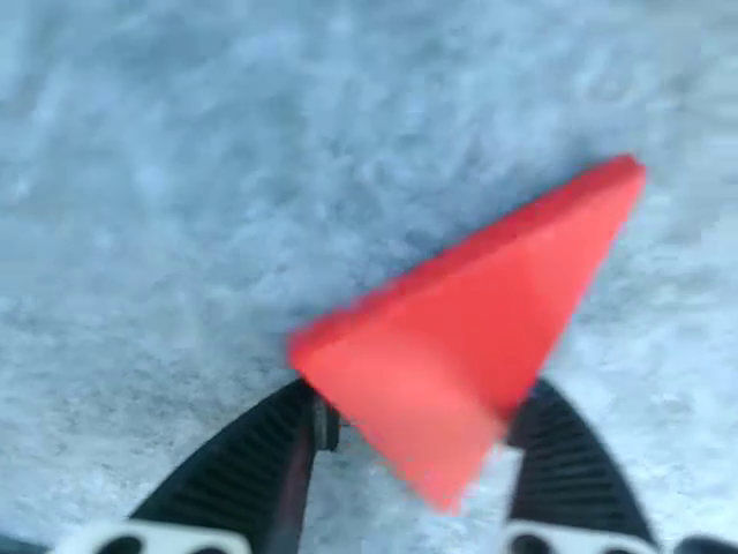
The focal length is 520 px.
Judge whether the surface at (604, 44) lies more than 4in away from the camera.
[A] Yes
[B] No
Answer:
[B] No
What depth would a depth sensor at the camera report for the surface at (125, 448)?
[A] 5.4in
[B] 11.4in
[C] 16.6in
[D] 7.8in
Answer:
[A] 5.4in
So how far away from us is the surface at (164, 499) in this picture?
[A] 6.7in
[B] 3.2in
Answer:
[B] 3.2in
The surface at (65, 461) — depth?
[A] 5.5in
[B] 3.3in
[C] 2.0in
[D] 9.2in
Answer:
[A] 5.5in
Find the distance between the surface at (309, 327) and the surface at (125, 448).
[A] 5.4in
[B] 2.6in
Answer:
[B] 2.6in
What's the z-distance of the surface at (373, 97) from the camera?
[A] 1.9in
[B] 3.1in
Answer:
[B] 3.1in
